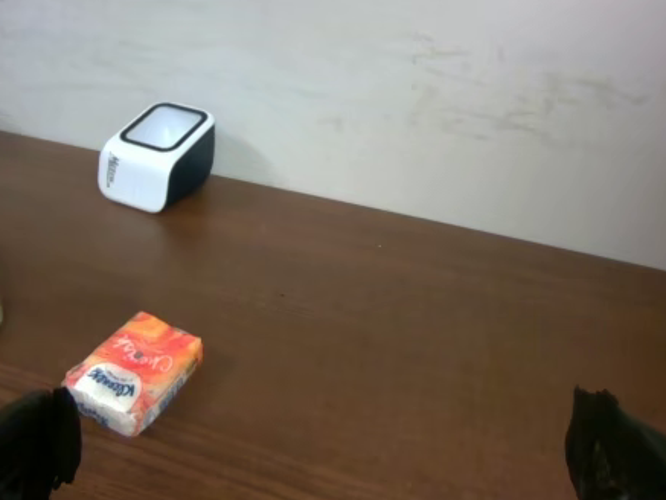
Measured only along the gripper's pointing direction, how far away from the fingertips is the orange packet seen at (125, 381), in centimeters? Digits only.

15.8

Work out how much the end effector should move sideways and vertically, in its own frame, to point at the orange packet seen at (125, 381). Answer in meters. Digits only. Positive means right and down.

-0.110, 0.126

